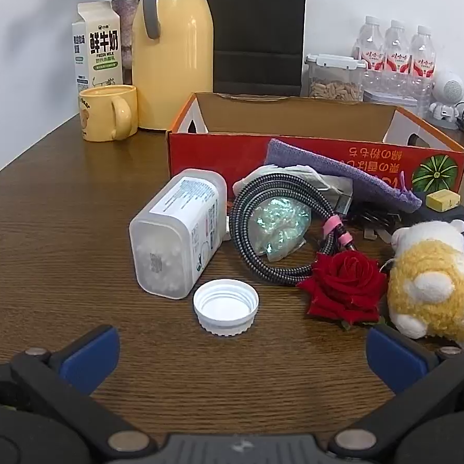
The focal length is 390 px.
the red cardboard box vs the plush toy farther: red cardboard box
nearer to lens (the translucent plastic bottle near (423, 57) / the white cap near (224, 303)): white cap
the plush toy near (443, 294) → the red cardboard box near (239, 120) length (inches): 18
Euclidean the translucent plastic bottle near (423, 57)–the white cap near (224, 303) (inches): 31
